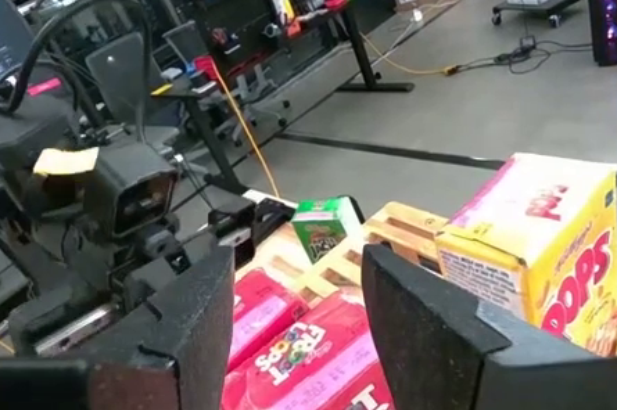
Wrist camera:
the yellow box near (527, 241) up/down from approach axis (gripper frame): 2.5 cm down
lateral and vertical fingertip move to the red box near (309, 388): 0.7 cm right and 6.9 cm down
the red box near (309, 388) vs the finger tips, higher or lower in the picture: lower
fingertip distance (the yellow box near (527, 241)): 11.3 cm
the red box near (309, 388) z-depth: 16.0 cm
